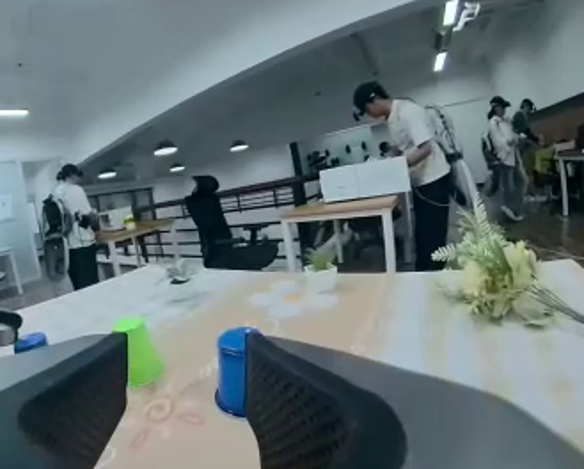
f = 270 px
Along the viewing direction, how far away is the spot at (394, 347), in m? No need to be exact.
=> 0.37 m
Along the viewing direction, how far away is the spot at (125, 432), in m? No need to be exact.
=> 0.21 m
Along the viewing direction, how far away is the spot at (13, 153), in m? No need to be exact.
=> 2.80 m
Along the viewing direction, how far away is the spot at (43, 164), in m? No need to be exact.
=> 3.47 m
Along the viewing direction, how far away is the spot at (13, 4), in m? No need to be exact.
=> 1.22 m
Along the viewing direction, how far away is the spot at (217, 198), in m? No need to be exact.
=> 2.39 m
